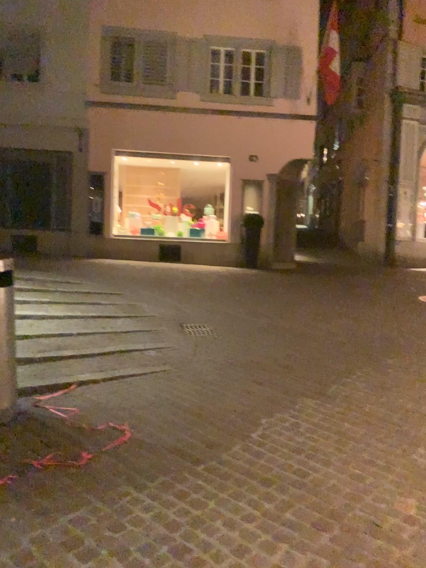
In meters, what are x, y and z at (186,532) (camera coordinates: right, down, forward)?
(-0.13, 1.24, 2.31)

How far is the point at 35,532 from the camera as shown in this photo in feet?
7.64

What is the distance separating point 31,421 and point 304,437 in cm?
197

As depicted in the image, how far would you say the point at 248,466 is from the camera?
290 centimetres

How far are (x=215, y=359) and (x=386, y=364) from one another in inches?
67.1

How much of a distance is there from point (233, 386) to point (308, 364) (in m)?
0.97

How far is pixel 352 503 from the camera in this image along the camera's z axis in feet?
8.32

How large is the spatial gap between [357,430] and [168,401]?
1471 millimetres

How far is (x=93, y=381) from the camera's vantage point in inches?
165

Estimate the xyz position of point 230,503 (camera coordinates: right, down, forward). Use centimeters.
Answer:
(10, 121, 253)

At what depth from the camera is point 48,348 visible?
187 inches

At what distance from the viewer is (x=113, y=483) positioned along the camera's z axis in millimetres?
2721

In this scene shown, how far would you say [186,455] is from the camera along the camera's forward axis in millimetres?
3037

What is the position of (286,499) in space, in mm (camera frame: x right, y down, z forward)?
(403, 1205, 2572)

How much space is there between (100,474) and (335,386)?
2.24 meters

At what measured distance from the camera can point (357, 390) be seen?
4.09m

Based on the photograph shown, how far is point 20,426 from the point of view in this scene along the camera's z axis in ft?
11.1
